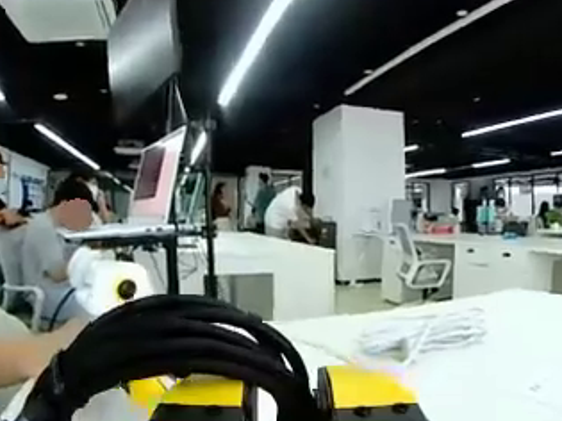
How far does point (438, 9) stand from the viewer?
2.631 metres

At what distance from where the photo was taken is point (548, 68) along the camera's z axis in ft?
10.664

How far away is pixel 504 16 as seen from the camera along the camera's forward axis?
8.510ft

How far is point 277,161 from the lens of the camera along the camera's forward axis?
5.480 m

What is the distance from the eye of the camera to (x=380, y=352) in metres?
0.532

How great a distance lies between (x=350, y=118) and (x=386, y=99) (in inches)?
22.13

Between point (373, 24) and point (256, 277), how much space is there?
7.964ft

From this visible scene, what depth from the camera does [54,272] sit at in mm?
1570

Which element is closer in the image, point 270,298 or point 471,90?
point 270,298

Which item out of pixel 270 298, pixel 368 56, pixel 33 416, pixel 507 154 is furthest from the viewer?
pixel 507 154

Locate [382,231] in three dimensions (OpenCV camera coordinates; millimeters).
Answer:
(1200, 244, 4343)

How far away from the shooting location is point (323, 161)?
522.9 cm

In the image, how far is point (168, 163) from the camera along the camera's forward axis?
0.920m

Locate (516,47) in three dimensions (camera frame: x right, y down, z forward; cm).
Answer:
(239.3, -166.2, 302.9)

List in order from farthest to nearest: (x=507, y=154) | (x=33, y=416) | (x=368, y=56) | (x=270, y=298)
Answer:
(x=507, y=154), (x=368, y=56), (x=270, y=298), (x=33, y=416)

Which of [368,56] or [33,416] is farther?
[368,56]

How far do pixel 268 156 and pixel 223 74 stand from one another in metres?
1.683

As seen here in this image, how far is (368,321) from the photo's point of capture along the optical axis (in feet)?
2.364

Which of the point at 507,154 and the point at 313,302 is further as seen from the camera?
the point at 507,154

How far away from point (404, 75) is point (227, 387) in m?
4.551

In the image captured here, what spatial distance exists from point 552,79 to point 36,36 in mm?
5460

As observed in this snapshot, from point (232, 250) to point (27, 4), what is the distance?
95.43 inches

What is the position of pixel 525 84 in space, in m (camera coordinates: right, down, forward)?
(3.009, -1.549, 3.751)
